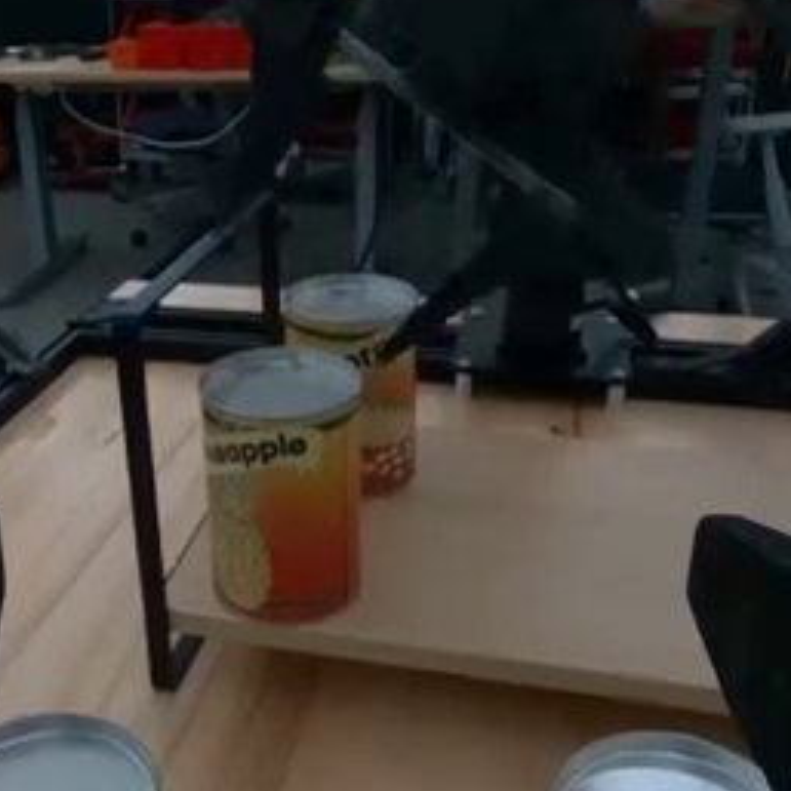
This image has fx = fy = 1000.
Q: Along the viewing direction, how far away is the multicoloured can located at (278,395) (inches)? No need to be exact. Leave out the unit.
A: 16
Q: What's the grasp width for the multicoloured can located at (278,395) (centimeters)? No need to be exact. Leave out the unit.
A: 6
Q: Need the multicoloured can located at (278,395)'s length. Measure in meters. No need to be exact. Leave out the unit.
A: 0.12
